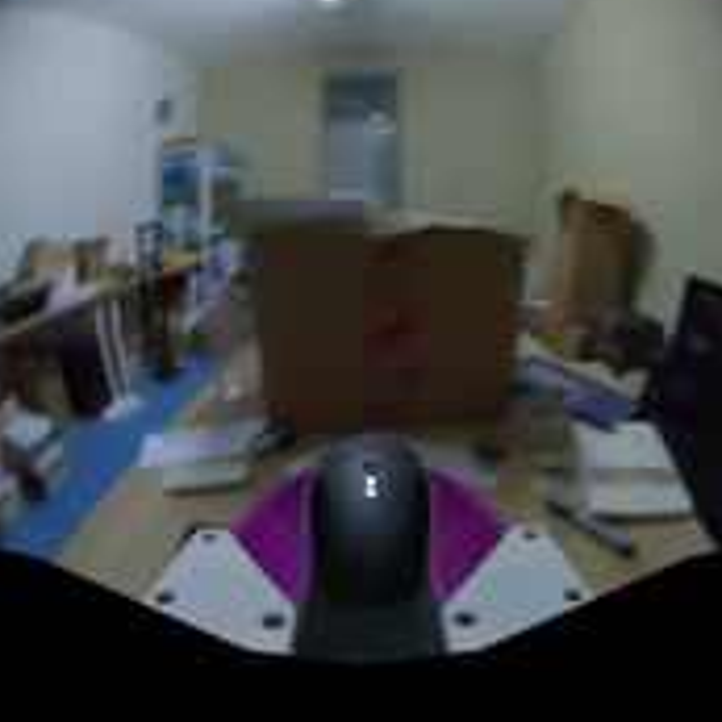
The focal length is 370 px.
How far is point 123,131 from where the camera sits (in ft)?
7.069

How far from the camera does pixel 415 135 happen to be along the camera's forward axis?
3.192 m

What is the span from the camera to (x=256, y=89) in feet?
10.274

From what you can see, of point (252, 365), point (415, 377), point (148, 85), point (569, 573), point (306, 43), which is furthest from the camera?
point (306, 43)

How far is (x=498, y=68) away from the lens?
2.763 metres

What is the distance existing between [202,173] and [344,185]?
146.3cm

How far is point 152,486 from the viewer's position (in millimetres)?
423

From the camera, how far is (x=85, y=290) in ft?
5.727

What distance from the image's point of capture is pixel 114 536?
1.055ft

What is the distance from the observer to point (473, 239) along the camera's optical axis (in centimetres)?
47.2

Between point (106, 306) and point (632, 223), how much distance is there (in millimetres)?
3454

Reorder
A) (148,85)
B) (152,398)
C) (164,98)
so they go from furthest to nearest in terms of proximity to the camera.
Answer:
(164,98) > (148,85) > (152,398)

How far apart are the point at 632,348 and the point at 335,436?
1641mm

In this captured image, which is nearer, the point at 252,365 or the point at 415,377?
the point at 415,377

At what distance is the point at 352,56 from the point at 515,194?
7.687 ft

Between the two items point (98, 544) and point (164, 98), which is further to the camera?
point (164, 98)

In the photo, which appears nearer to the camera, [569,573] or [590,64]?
[569,573]

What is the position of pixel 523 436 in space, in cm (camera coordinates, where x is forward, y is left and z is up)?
(51.9, -25.1, -12.0)

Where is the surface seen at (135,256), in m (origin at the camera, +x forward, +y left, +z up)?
(2.599, 1.938, 0.855)

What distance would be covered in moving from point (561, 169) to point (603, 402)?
123.93 inches

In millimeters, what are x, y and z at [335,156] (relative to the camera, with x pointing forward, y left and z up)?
(3374, 266, 2118)

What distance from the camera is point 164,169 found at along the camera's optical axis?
9.160ft

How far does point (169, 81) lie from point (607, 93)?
404.7 cm
